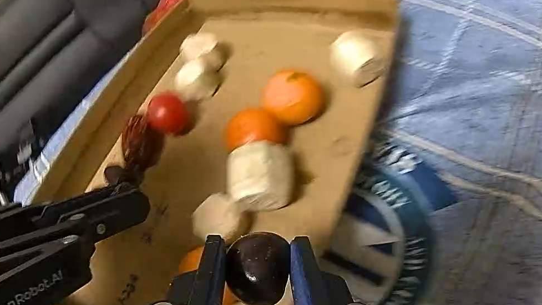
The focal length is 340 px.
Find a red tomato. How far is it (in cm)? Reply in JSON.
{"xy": [167, 113], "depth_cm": 23.1}
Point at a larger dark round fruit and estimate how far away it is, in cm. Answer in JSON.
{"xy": [257, 263], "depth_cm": 10.9}
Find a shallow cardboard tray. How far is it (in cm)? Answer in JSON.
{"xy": [287, 28], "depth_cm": 27.2}
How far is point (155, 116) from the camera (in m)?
0.233
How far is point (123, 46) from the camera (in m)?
0.964
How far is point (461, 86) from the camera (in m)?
0.176
